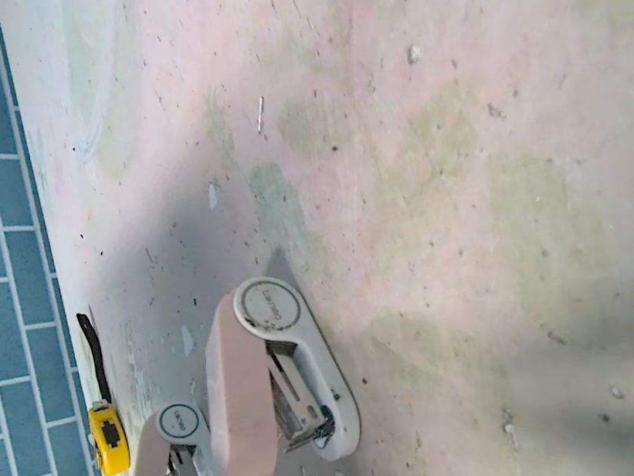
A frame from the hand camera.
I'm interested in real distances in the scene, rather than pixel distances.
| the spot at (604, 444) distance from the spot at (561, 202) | 48 mm. |
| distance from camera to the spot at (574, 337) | 101 mm. |
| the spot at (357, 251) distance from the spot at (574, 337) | 79 mm. |
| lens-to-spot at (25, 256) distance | 801 mm. |
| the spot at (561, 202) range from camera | 103 mm. |
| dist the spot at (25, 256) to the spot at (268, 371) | 728 mm. |
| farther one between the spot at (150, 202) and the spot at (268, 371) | The spot at (150, 202). |
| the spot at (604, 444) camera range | 95 mm. |
